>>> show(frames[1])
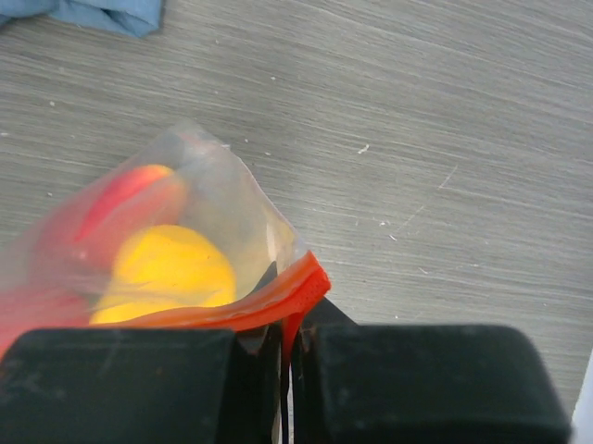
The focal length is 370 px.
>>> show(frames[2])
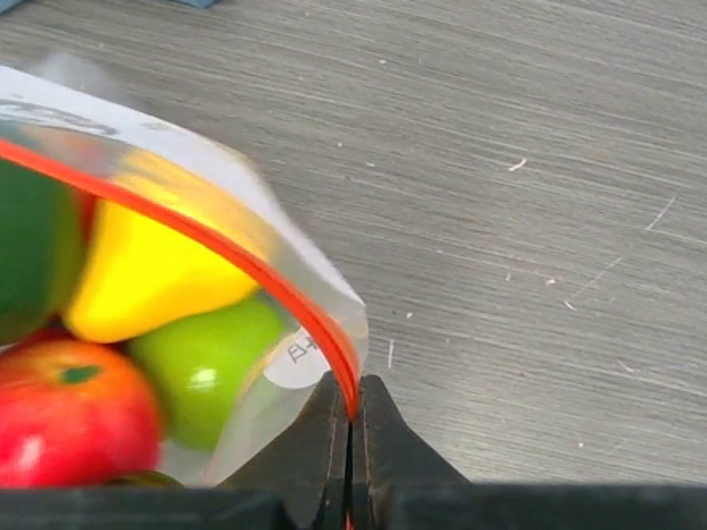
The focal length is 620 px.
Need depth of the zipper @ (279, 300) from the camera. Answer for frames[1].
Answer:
About 103 millimeters.
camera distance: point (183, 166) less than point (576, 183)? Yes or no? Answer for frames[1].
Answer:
Yes.
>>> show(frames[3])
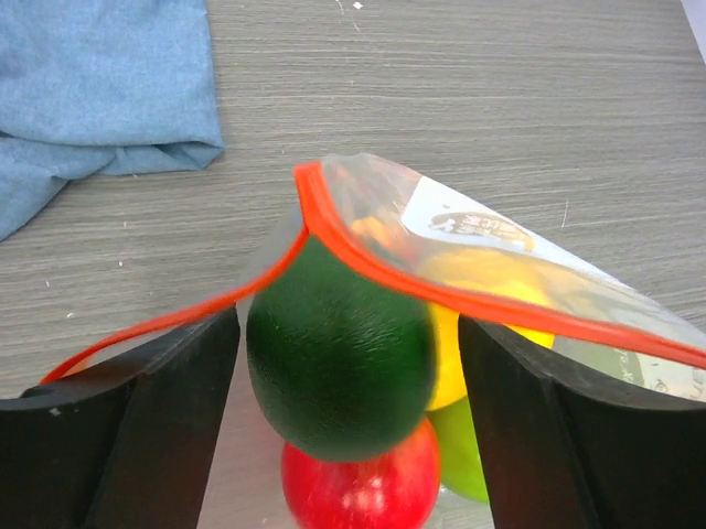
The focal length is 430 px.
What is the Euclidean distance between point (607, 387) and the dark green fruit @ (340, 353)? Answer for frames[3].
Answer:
About 73 millimeters.
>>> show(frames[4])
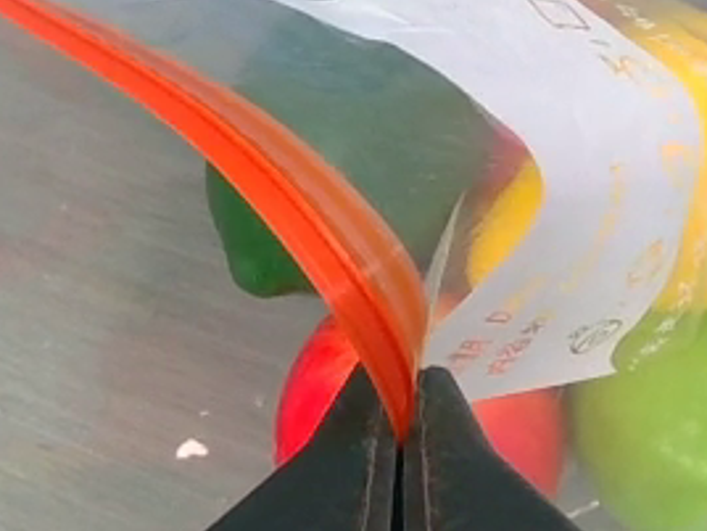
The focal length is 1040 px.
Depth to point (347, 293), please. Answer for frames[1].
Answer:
About 350 millimeters.
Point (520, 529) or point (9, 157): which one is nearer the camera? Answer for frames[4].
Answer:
Point (520, 529).
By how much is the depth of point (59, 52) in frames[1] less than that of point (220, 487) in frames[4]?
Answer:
69 millimeters.
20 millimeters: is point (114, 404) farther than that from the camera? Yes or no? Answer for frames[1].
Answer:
Yes.
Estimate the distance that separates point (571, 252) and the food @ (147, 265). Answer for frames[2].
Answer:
About 248 millimeters.
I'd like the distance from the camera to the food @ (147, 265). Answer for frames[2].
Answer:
About 228 millimeters.
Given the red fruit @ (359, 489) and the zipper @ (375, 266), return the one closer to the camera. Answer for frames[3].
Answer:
The zipper.
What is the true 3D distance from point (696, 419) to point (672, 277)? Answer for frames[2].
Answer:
About 85 millimeters.
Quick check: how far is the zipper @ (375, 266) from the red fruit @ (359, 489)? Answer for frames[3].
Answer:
About 99 millimeters.
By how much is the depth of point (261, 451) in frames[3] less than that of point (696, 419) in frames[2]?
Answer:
87 millimeters.
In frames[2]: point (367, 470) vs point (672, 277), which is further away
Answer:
Point (672, 277).
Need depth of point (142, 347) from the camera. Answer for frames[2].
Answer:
About 247 millimeters.
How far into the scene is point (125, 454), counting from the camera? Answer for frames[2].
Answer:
About 217 millimeters.
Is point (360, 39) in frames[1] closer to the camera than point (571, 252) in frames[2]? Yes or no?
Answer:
Yes.
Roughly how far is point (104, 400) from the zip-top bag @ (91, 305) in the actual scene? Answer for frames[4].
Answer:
About 33 millimeters.
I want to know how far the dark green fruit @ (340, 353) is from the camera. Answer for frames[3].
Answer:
About 132 millimeters.
